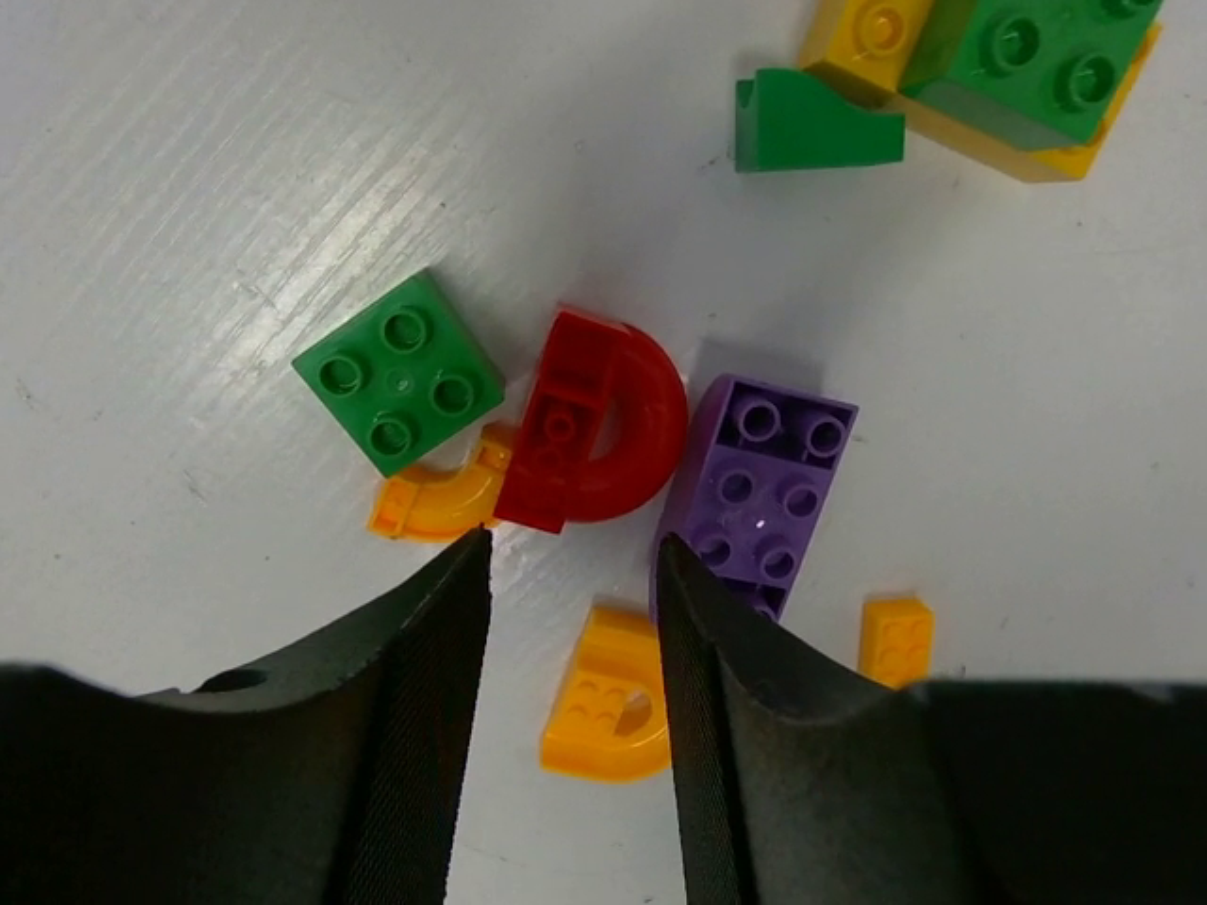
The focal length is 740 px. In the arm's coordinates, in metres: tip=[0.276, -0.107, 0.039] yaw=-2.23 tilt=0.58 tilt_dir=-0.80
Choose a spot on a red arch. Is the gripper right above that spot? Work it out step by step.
Red arch: at (593, 434)
Spot straight below the gripper: (567, 506)
Gap right in the image: about 0.006 m
Gap up in the image: about 0.018 m
Image right, in the arm's axes = (cos(yaw), sin(yaw)) = (cos(-2.23), sin(-2.23)) = (-0.612, -0.790)
Image up, in the arm's axes = (-sin(yaw), cos(yaw)) = (0.790, -0.612)
Move = gap right * image right + gap up * image up = 0.006 * (-0.612, -0.790) + 0.018 * (0.790, -0.612) = (0.011, -0.016) m
Target = tip + move = (0.276, -0.107) + (0.011, -0.016) = (0.287, -0.123) m
Length of the move = sqrt(0.011^2 + (-0.016)^2) = 0.019 m
Lined up (within 0.02 m)? 0.019 < 0.02, so yes
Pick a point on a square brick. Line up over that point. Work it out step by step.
Square brick: at (396, 372)
Spot straight below the gripper: (567, 506)
Gap right in the image: about -0.035 m
Gap up in the image: about 0.032 m
Image right, in the arm's axes = (cos(yaw), sin(yaw)) = (cos(-2.23), sin(-2.23)) = (-0.612, -0.790)
Image up, in the arm's axes = (-sin(yaw), cos(yaw)) = (0.790, -0.612)
Move = gap right * image right + gap up * image up = -0.035 * (-0.612, -0.790) + 0.032 * (0.790, -0.612) = (0.047, 0.008) m
Target = tip + move = (0.276, -0.107) + (0.047, 0.008) = (0.323, -0.099) m
Length of the move = sqrt(0.047^2 + 0.008^2) = 0.048 m
Lined up before the move (within 0.02 m)? 0.048 >= 0.02, so no
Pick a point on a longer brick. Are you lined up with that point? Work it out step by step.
Longer brick: at (762, 489)
Spot straight below the gripper: (567, 506)
Gap right in the image: about 0.045 m
Gap up in the image: about 0.004 m
Image right, in the arm's axes = (cos(yaw), sin(yaw)) = (cos(-2.23), sin(-2.23)) = (-0.612, -0.790)
Image up, in the arm's axes = (-sin(yaw), cos(yaw)) = (0.790, -0.612)
Move = gap right * image right + gap up * image up = 0.045 * (-0.612, -0.790) + 0.004 * (0.790, -0.612) = (-0.024, -0.038) m
Target = tip + move = (0.276, -0.107) + (-0.024, -0.038) = (0.252, -0.145) m
Length of the move = sqrt((-0.024)^2 + (-0.038)^2) = 0.045 m
Lined up (within 0.02 m)? 0.045 >= 0.02, so no
